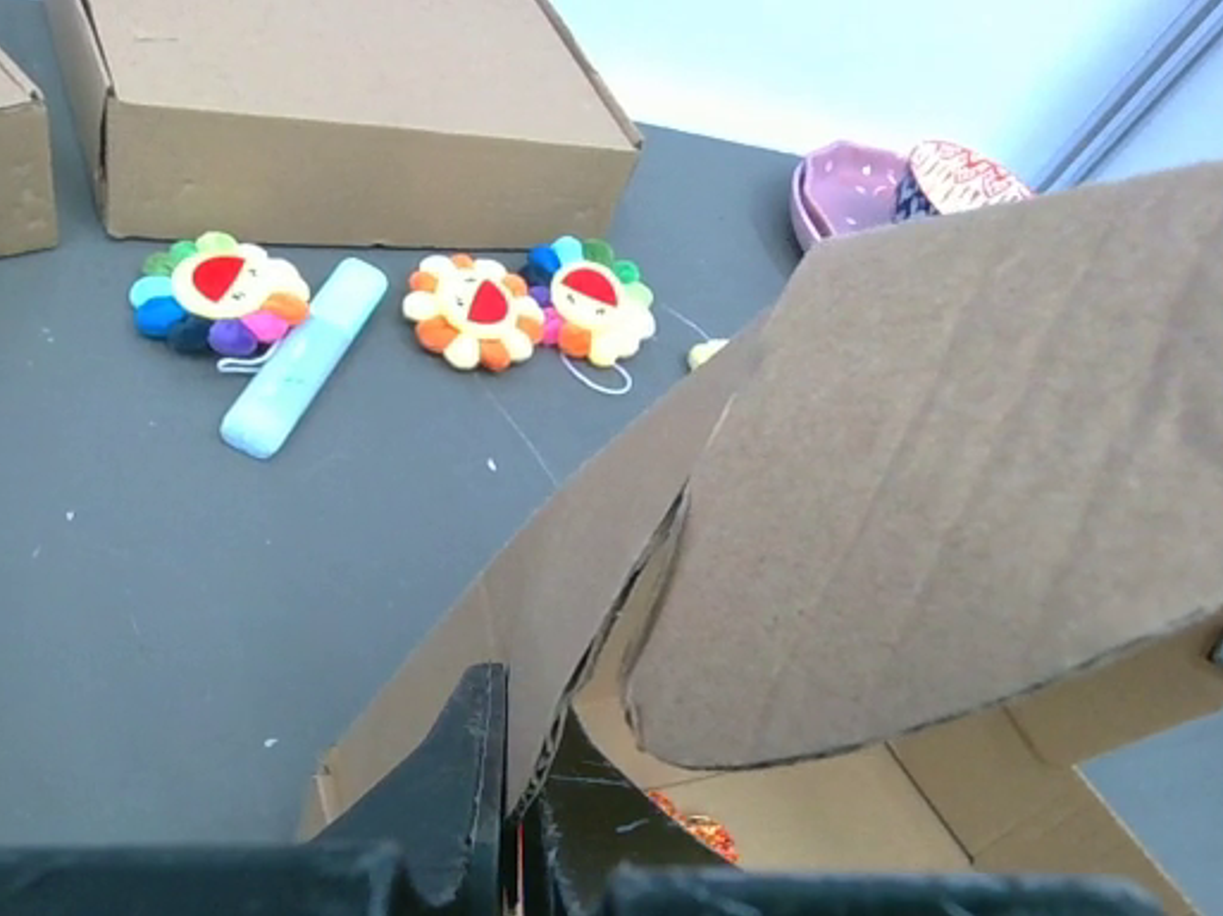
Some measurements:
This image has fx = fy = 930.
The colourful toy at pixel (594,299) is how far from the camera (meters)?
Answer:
Depth: 0.464 meters.
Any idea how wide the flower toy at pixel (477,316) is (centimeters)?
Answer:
Somewhere near 6.6 centimeters.
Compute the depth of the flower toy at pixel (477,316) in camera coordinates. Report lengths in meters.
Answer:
Maybe 0.427 meters.
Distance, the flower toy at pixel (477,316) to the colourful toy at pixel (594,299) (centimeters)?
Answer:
Roughly 7.0 centimeters in a straight line.
